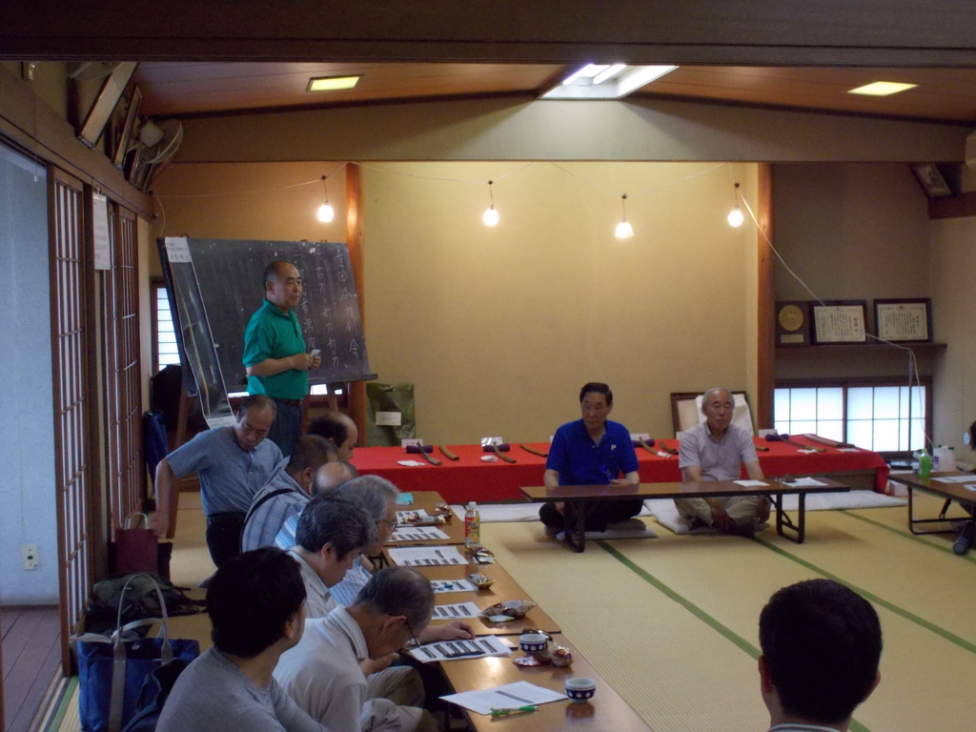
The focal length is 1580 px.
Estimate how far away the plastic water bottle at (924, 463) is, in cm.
914.7
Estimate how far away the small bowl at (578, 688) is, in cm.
441.5
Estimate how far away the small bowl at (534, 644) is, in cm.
504.3
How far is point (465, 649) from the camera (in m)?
5.026
